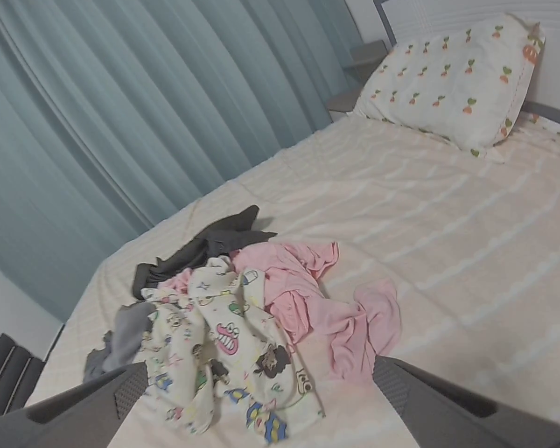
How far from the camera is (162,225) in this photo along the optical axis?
3.726 ft

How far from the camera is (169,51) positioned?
1.035 metres

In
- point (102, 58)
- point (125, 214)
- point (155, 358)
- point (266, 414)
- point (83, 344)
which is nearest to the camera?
point (266, 414)

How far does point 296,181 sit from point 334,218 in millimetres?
266

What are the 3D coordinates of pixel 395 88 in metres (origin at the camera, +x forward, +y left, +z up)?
(0.736, -0.397, 0.459)

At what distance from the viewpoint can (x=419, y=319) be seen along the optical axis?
280 millimetres

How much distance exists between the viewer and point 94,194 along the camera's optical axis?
4.224ft

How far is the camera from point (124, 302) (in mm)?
685

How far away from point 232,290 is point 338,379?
0.786 feet

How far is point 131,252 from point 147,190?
0.467 meters

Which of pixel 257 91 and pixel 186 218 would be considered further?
pixel 257 91

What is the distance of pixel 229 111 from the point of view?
125.7cm

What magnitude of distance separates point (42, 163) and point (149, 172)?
76.9 centimetres

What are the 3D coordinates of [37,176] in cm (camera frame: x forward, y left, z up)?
(112.1, 158.8, 35.9)

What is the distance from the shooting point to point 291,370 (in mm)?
297

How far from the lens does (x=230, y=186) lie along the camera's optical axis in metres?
1.072

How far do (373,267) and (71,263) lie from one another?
211.8cm

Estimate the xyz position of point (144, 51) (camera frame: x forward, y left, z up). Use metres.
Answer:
(1.001, 0.680, 0.927)

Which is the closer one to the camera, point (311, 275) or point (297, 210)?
point (311, 275)

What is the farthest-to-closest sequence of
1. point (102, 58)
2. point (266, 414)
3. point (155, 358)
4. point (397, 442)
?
point (102, 58) > point (155, 358) > point (266, 414) > point (397, 442)

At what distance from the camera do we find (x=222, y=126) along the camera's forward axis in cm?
128.3

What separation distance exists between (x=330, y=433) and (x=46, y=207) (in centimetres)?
200.6
